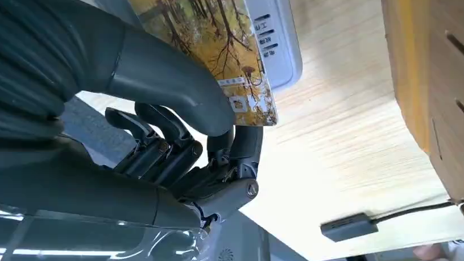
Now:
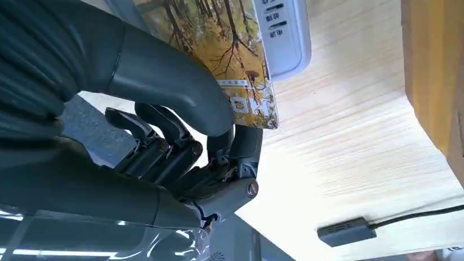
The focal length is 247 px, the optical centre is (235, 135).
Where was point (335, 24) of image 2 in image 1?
[325, 39]
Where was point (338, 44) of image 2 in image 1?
[328, 56]
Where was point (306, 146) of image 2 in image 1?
[305, 148]
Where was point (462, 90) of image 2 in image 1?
[432, 101]
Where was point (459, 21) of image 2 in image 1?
[424, 44]
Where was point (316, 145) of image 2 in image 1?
[314, 146]
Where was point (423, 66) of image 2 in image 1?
[404, 76]
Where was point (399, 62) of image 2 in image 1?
[386, 70]
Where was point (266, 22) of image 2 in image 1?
[261, 44]
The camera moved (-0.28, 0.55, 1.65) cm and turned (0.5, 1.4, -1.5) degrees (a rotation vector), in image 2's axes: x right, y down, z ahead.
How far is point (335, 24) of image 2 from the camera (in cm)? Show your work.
In image 1: (325, 39)
Lens distortion: small
Corrected for the turn = (325, 39) rotated by (-0.5, -1.4, 1.5) degrees = (320, 45)
Parallax in y = 45 − 24 = 21 px
Pixels from centre = 45 − 135 = -90 px
Depth = (focal length × move down − pixels from centre × move ahead) / parallax = (247 × 0.55 − (-90) × 1.65) / 21 = (135.85 − (-148.5)) / 21 = 284.35 / 21 = 13.5 cm
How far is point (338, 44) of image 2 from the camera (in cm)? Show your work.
In image 1: (328, 56)
Lens distortion: small
Corrected for the turn = (328, 56) rotated by (-0.5, -1.4, 1.5) degrees = (323, 61)
Parallax in y = 61 − 44 = 17 px
Pixels from centre = 61 − 135 = -74 px
Depth = (focal length × move down − pixels from centre × move ahead) / parallax = (247 × 0.55 − (-74) × 1.65) / 17 = (135.85 − (-122.1)) / 17 = 257.95 / 17 = 15.2 cm
